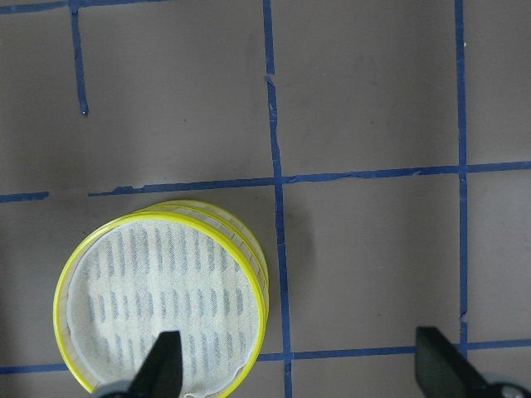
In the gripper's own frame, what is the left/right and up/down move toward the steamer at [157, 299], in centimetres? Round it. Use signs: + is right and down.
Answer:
[-13, 8]
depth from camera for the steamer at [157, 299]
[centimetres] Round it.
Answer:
43
